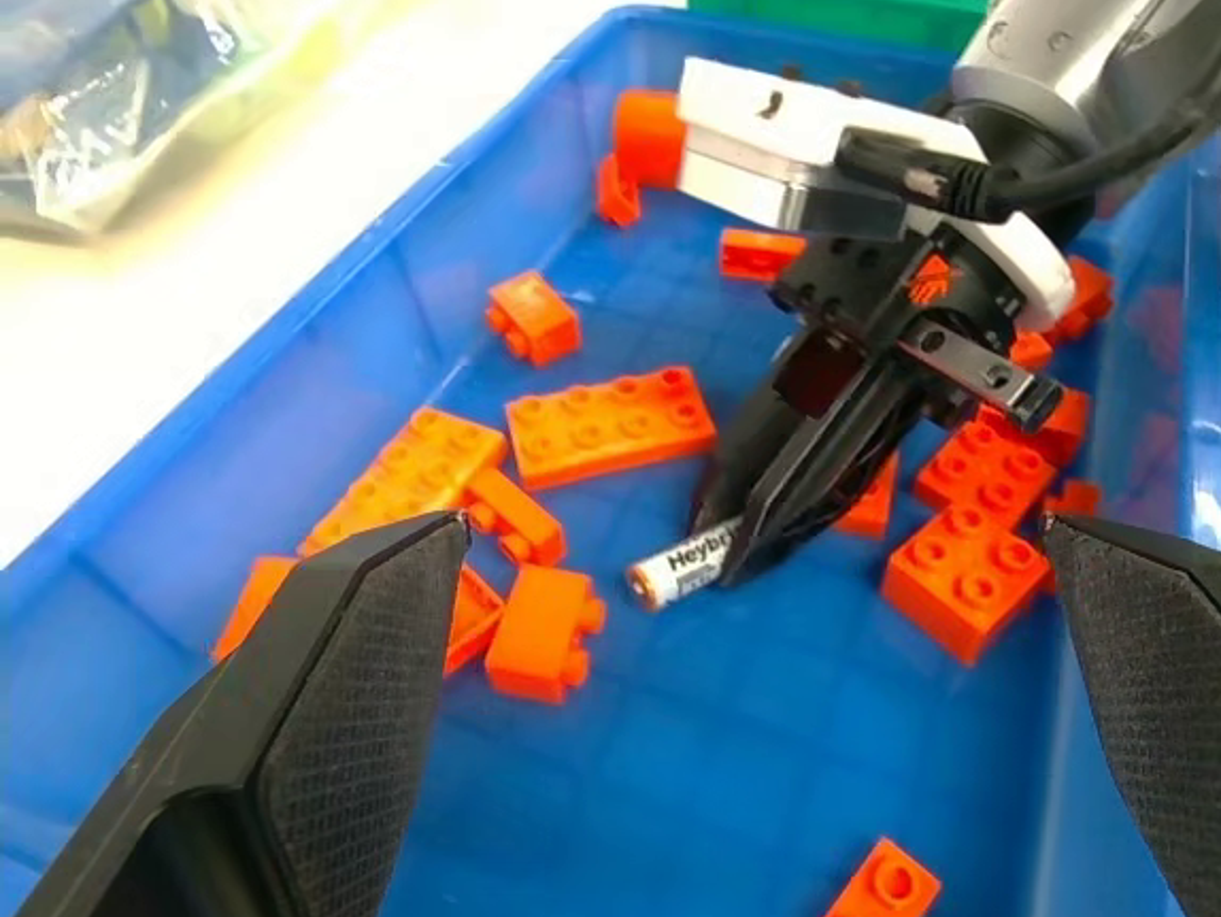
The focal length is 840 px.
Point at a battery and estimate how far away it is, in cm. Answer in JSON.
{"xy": [683, 569], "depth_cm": 22.0}
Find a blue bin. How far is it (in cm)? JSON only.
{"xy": [668, 824], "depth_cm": 19.2}
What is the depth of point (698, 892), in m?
0.18
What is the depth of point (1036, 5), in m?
0.20
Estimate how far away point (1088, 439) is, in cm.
25.2
